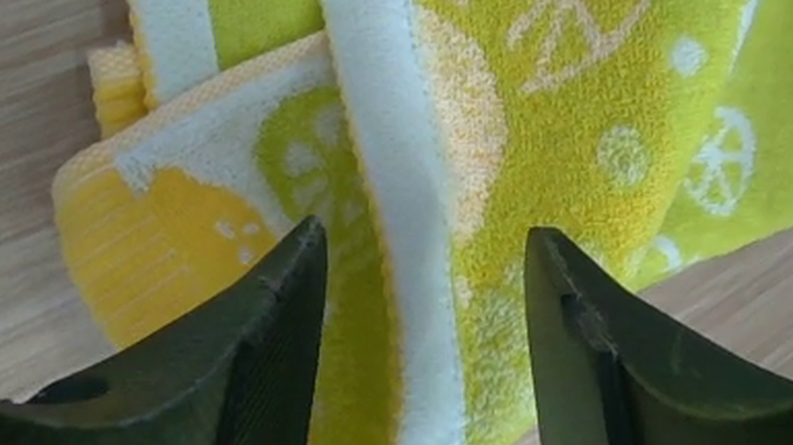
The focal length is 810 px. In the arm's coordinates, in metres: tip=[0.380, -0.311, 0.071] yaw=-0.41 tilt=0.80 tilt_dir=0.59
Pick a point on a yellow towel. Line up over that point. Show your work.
Yellow towel: pixel (637, 60)
Where the gripper would land: (390, 209)
Error right in the image: about 0.058 m
Error up in the image: about 0.026 m
Image right, in the arm's axes = (cos(yaw), sin(yaw)) = (cos(-0.41), sin(-0.41)) = (0.917, -0.399)
Image up, in the arm's axes = (-sin(yaw), cos(yaw)) = (0.399, 0.917)
Move = error right * image right + error up * image up = 0.058 * (0.917, -0.399) + 0.026 * (0.399, 0.917) = (0.064, 0.001) m
Target = tip + move = (0.380, -0.311) + (0.064, 0.001) = (0.444, -0.310) m
Distance to move = sqrt(0.064^2 + 0.001^2) = 0.064 m
Lined up before moving (within 0.02 m)? 0.064 >= 0.02, so no
